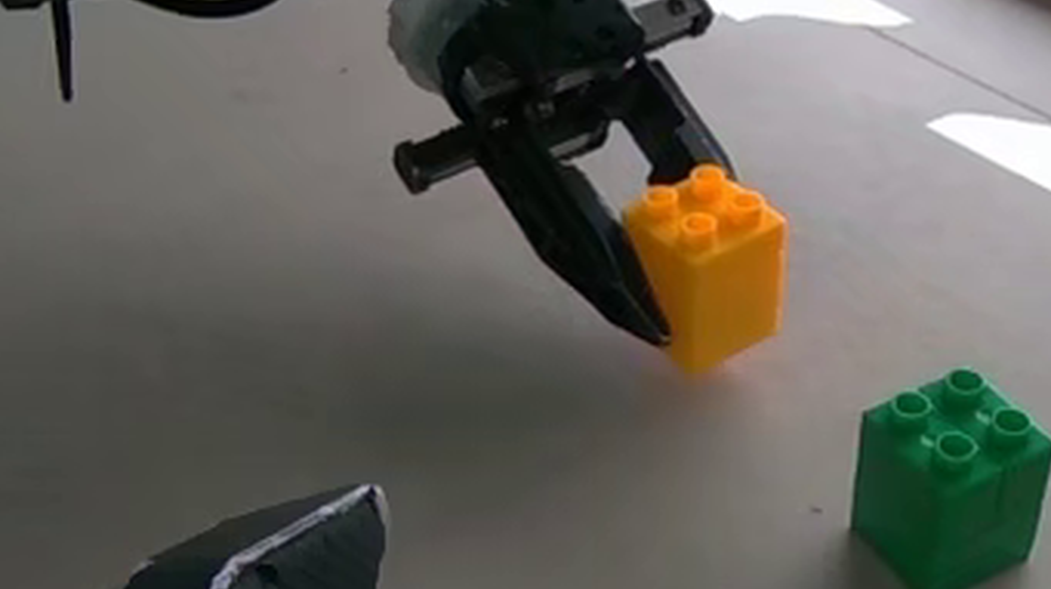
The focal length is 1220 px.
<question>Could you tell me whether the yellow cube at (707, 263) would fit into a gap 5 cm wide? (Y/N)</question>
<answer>Y</answer>
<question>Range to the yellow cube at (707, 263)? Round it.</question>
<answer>30 cm</answer>
